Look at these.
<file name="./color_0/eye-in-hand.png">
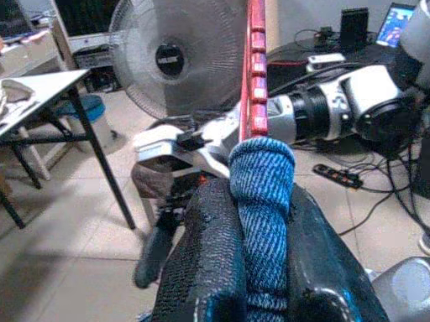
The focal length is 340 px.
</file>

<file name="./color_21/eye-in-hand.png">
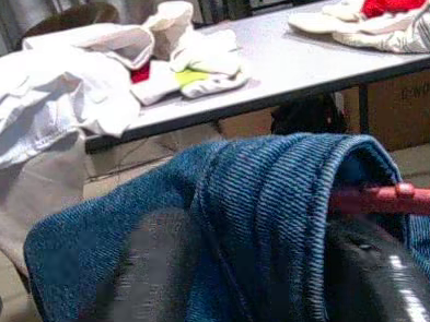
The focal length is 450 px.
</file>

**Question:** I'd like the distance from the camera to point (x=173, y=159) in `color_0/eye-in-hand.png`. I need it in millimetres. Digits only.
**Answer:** 295

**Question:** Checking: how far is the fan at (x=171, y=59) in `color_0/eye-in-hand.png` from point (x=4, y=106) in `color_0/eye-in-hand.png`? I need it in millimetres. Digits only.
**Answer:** 467

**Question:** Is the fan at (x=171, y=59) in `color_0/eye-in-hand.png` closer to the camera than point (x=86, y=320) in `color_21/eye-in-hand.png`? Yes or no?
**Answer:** no

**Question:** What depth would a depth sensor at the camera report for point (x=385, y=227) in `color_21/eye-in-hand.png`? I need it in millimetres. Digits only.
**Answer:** 97

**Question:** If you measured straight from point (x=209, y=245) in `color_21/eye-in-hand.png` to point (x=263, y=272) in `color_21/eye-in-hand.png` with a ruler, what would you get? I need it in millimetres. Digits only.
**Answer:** 16

